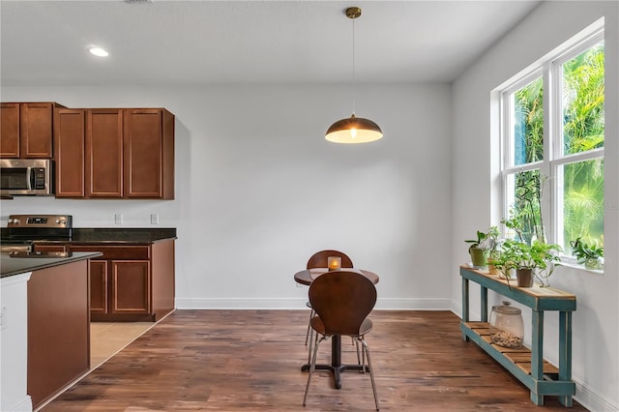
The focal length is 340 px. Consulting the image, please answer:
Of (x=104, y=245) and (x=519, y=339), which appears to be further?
(x=104, y=245)

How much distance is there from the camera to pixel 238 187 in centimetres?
418

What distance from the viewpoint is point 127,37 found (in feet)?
9.83

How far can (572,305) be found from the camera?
2035mm

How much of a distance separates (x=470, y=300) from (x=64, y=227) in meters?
4.81

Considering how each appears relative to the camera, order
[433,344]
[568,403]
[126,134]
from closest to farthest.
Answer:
[568,403] → [433,344] → [126,134]

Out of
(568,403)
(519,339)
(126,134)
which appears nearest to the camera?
(568,403)

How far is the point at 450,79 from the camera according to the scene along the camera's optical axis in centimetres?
403

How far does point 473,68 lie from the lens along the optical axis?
3.58m

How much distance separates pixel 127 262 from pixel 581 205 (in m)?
4.04

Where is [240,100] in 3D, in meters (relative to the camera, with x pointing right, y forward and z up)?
(-0.86, 4.20, 1.32)

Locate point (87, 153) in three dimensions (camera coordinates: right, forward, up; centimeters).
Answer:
(-252, 383, 60)

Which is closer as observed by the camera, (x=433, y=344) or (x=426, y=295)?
(x=433, y=344)

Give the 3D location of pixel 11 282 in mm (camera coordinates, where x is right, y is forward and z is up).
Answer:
(-1573, 1777, -405)

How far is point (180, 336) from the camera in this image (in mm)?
3264

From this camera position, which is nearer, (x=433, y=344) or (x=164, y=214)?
(x=433, y=344)

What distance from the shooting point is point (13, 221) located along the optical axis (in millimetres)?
4055

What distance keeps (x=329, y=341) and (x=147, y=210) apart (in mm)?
2704

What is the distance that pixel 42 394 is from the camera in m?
2.06

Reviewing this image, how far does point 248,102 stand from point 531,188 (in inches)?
125

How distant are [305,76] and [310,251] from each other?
2.08 meters

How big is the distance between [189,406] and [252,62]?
3.10 meters

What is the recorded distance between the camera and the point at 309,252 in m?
4.15
